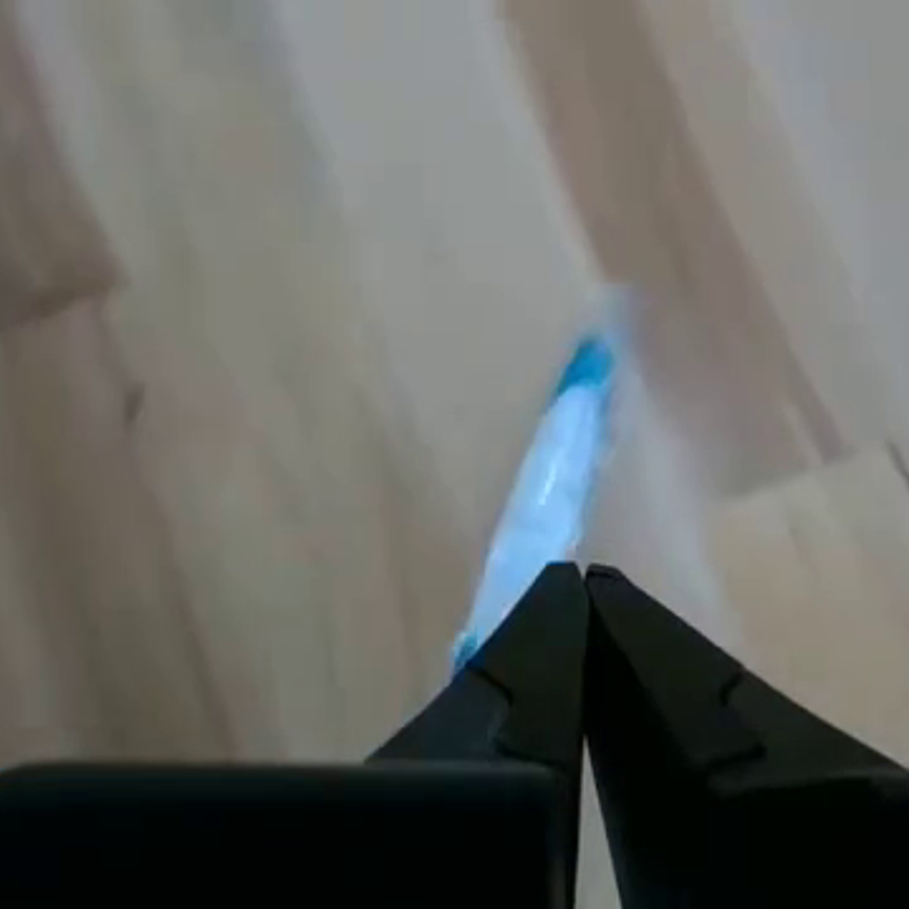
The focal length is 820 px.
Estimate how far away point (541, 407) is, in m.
0.16
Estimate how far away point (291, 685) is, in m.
0.15
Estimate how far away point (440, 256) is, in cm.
16.3
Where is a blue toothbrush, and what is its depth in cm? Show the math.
Location: (551, 493)
Opposite edges: (513, 488), (583, 516)
Apparent size = √((583 − 513)² + (516 − 488)²) = 75 px
True size ≈ 1.4 cm
Distance = focal length × true size / apparent size = 820 × 1.4 / 75 = 15.3 cm
